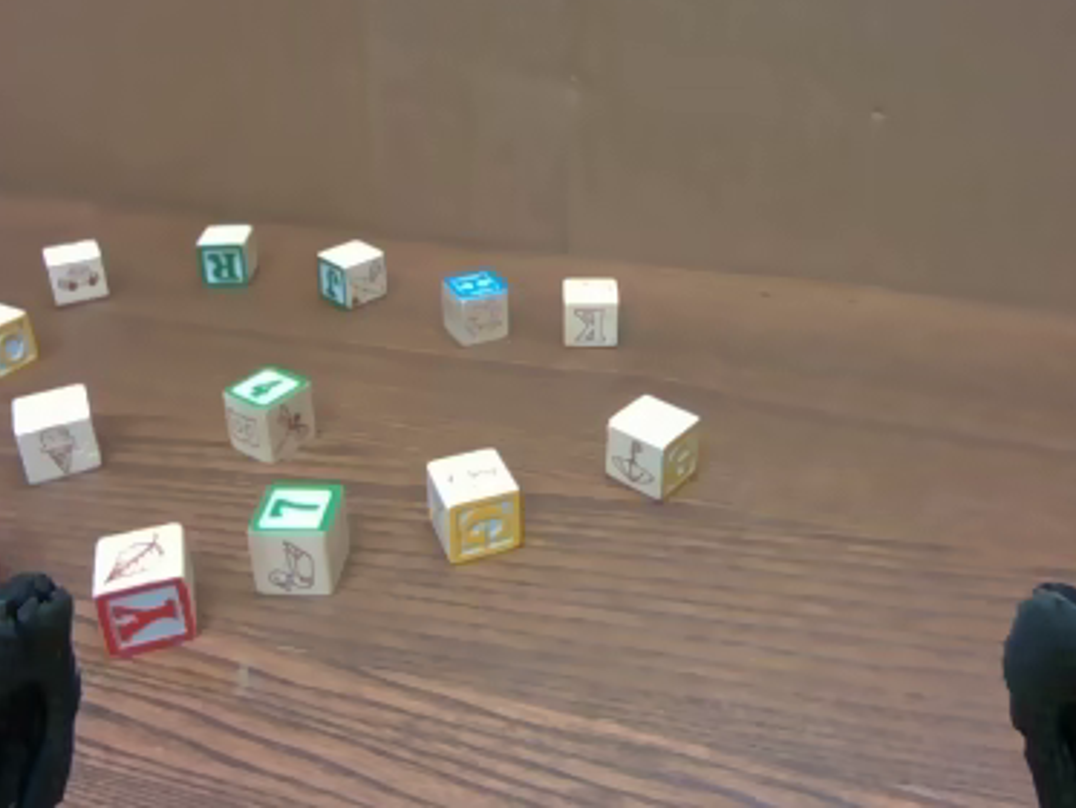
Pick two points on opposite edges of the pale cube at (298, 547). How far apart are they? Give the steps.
Real span ~ 4.0 cm
Edge pixels: (298, 483), (298, 593)
Apparent span = 593 - 483 = 110 px
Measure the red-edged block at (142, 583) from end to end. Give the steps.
Real span ~ 4.1 cm
Edge pixels: (133, 531), (154, 647)
Apparent span = sqrt((154 - 133)**2 + (647 - 531)**2) = 118 px
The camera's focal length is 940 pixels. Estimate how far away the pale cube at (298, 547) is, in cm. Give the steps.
Distance from the camera = focal length * real span / apparent span = 940 * 4.0 / 110 = 34.2 cm
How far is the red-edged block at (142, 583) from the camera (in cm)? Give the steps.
Distance from the camera = focal length * real span / apparent span = 940 * 4.1 / 118 = 32.7 cm
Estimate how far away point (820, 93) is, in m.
0.562
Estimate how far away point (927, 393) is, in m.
0.484
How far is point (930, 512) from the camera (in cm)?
39.6
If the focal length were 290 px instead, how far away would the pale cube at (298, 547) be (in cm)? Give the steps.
Distance from the camera = focal length * real span / apparent span = 290 * 4.0 / 110 = 10.5 cm
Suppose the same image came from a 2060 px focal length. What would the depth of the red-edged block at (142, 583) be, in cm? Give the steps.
Distance from the camera = focal length * real span / apparent span = 2060 * 4.1 / 118 = 71.6 cm
